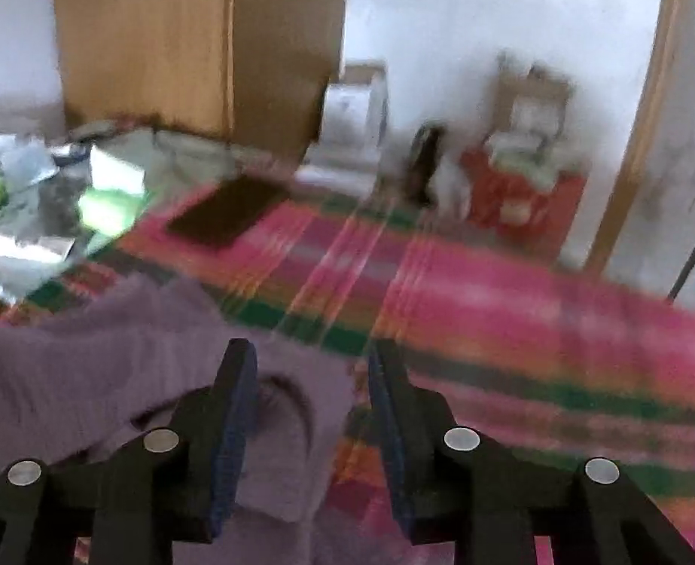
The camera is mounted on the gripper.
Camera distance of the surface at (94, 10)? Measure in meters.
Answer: About 1.054 meters.
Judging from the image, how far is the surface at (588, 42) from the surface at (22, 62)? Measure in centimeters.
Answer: Looks like 177.7 centimeters.
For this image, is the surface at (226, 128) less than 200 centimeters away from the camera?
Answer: yes
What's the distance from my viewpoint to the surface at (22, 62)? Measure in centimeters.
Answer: Somewhere near 114.6 centimeters.
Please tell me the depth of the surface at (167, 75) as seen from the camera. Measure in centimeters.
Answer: I'd estimate 106.0 centimeters.
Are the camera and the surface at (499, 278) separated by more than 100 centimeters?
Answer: no
